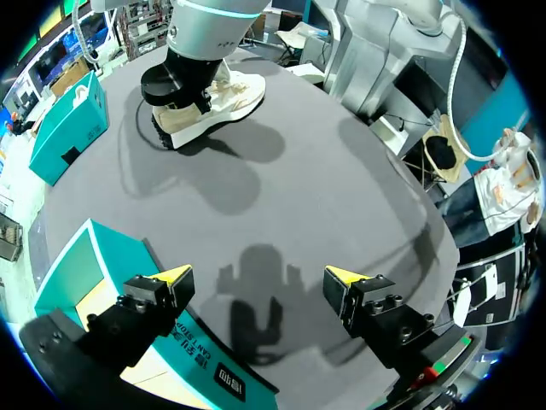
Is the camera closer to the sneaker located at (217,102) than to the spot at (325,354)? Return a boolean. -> False
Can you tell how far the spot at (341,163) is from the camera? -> 371 mm
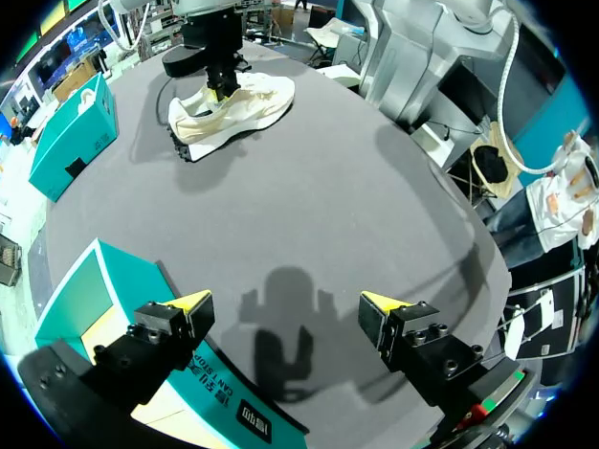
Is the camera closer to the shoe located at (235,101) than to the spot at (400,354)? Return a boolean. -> False
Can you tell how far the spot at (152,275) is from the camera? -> 225 mm
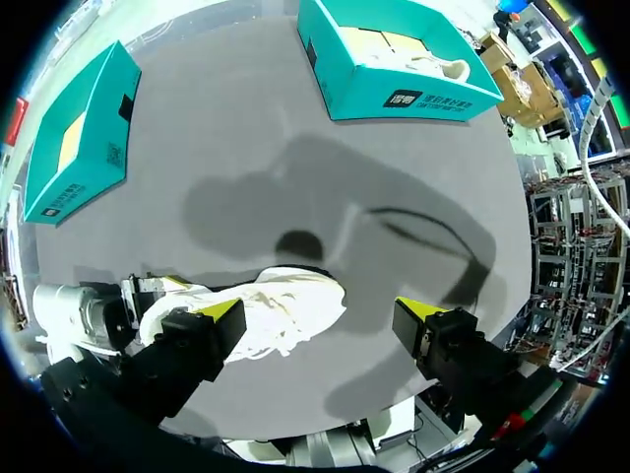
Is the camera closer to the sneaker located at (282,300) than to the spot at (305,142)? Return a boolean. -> True
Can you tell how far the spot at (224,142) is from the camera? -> 293 mm
